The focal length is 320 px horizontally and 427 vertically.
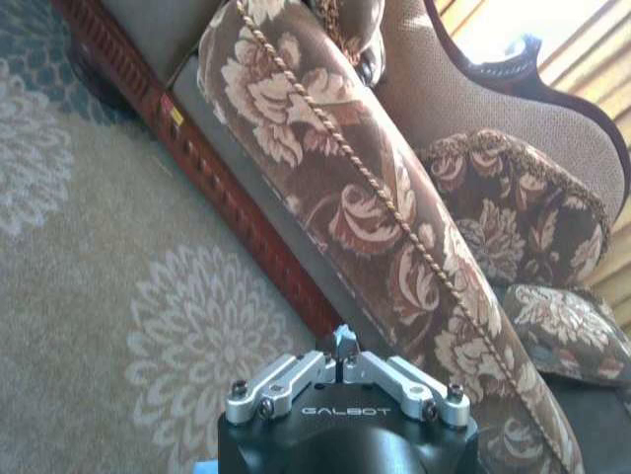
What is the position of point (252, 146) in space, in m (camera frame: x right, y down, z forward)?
(-0.131, -0.135, 0.622)

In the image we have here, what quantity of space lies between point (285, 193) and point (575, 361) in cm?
100.6

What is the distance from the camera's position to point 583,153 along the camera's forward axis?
1427mm

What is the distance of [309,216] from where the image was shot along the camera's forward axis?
0.652 m

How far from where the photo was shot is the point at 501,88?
4.607ft

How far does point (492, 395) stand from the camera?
758 mm

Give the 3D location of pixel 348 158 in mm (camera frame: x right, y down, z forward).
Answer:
(53, -116, 615)

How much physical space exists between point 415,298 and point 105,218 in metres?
0.647

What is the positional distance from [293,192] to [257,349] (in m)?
0.329

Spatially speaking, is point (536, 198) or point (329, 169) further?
point (536, 198)

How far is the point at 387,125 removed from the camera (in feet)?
2.334

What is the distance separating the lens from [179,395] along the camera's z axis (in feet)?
1.979

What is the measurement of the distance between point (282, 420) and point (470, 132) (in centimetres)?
129.1

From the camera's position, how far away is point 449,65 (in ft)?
4.474

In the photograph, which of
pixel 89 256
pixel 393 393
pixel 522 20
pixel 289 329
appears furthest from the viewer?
pixel 522 20

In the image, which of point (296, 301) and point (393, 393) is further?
point (296, 301)

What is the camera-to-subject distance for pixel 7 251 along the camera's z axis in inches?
19.63

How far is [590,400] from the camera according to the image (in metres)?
1.023

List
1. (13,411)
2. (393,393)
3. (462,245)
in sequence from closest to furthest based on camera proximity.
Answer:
(393,393) < (13,411) < (462,245)

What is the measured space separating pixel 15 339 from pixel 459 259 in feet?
2.653

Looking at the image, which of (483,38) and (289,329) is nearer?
(289,329)

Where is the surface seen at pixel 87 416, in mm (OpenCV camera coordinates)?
(-356, 202, 485)

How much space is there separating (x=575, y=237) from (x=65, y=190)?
5.461 feet
